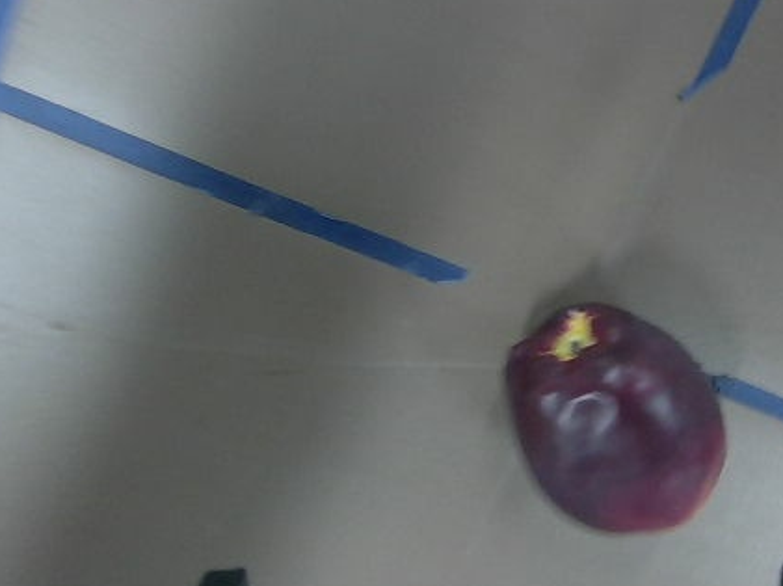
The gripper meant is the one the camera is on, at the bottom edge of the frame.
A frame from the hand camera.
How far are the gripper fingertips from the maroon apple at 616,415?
16.8 centimeters.
